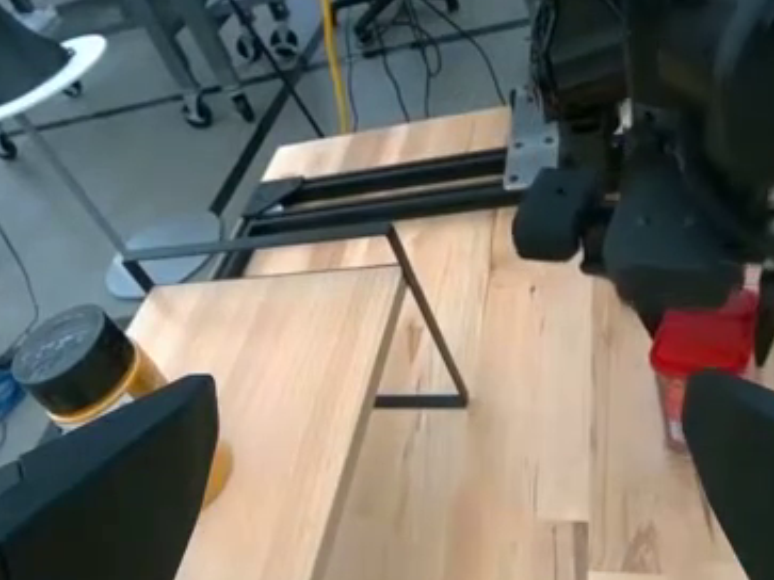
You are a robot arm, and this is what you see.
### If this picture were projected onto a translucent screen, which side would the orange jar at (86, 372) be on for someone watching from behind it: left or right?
right

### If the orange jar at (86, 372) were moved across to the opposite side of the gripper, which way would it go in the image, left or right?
right

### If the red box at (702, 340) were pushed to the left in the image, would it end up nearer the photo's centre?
yes

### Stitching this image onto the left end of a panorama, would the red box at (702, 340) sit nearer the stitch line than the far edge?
yes

